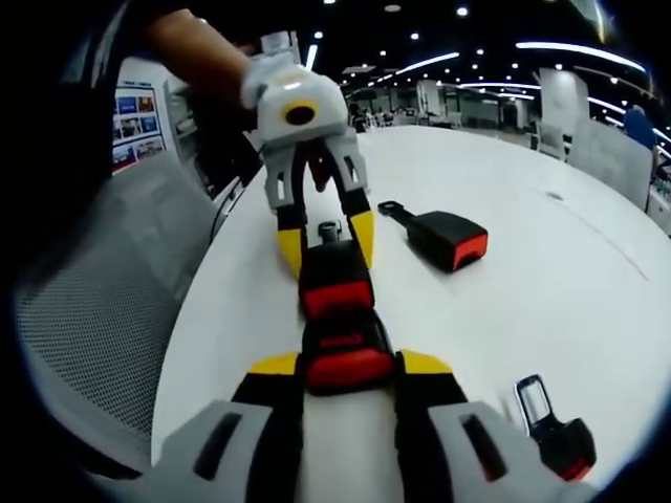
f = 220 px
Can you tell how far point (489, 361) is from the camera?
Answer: I'd say 10.5 centimetres.
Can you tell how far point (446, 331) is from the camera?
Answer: I'd say 13.1 centimetres.
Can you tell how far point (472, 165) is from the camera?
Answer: I'd say 43.4 centimetres.
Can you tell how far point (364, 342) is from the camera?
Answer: I'd say 11.0 centimetres.
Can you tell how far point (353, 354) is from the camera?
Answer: I'd say 10.4 centimetres.
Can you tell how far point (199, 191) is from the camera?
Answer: I'd say 34.3 centimetres.
